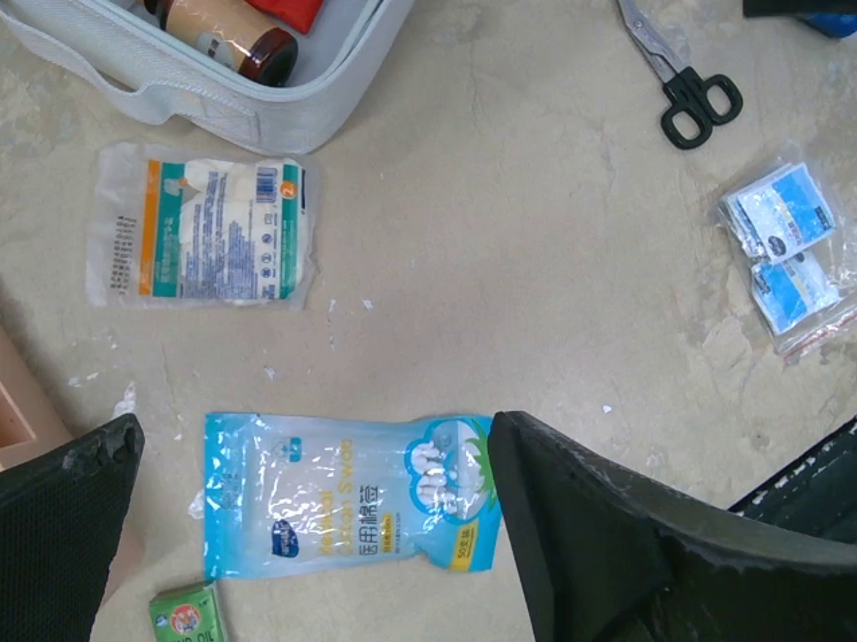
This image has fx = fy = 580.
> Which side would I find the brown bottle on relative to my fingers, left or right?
Left
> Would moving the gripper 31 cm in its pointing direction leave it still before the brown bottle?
Nope
